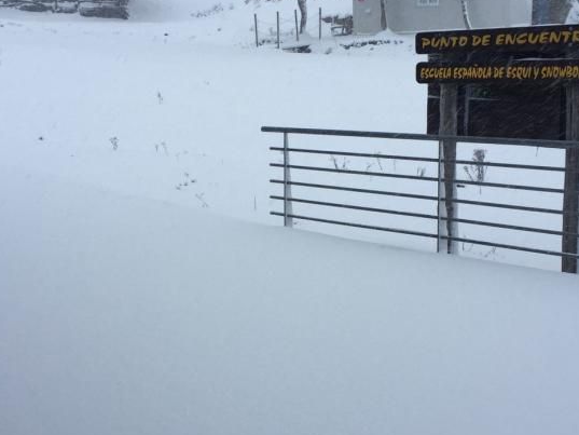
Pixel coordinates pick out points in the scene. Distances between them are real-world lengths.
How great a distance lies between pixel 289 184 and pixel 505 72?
9.60 feet

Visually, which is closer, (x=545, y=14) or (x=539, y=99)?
(x=539, y=99)

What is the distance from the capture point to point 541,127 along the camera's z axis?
26.0 feet

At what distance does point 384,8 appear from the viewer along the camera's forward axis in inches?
1592

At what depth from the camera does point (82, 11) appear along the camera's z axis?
180 ft

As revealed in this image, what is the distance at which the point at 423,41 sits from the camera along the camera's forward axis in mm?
8383

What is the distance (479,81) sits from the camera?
8039mm

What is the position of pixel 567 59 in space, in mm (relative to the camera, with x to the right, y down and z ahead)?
(2429, -1371, 7349)

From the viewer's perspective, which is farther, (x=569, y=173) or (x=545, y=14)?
(x=545, y=14)

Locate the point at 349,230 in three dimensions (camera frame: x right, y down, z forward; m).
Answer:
(0.79, 0.17, 10.85)

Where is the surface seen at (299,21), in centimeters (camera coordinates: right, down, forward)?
(52, -1049, 4513)

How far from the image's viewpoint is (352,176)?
14.3 metres

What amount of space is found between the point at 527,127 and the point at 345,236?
8.83 ft

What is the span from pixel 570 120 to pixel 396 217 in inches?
167

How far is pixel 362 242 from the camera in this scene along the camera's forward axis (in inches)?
347

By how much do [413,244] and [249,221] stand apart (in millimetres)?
1963

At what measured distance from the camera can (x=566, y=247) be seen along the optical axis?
797cm

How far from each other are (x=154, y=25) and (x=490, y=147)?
111 ft

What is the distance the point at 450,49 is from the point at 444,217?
1660mm

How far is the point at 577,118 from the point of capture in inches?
299
